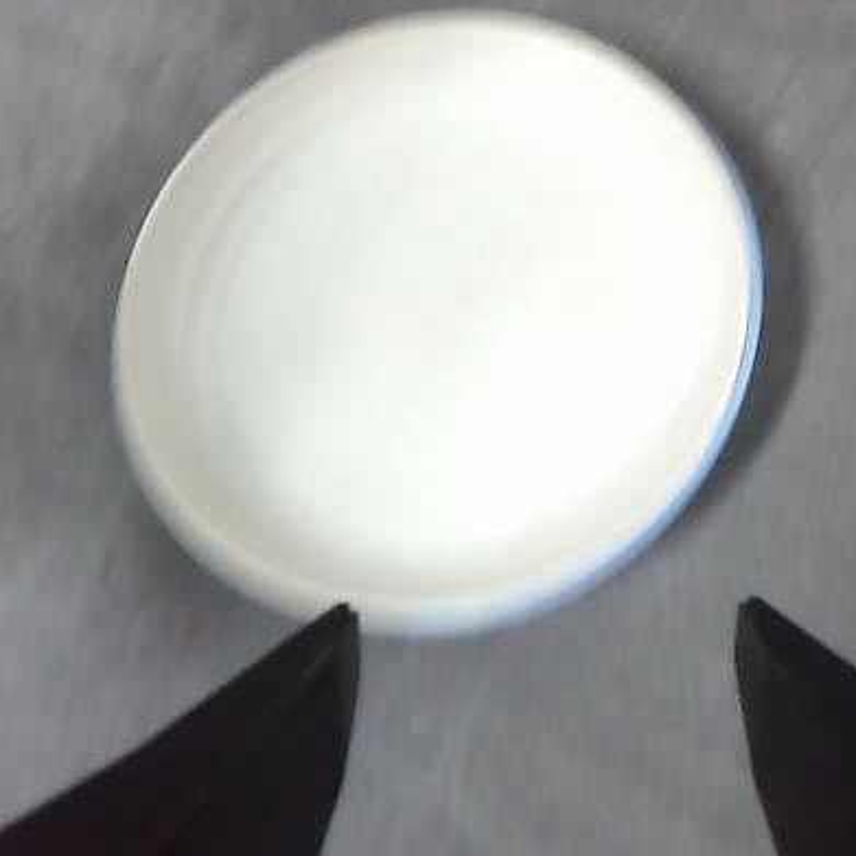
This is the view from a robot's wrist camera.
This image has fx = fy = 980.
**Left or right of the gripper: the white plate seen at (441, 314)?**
left

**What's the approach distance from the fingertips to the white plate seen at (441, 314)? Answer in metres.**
0.217 metres

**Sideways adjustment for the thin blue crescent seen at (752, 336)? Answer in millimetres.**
58 millimetres right

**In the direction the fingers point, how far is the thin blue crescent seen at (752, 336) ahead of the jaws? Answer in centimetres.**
16.0 centimetres

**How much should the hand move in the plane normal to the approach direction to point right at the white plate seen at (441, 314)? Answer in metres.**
0.035 metres left and 0.022 metres down

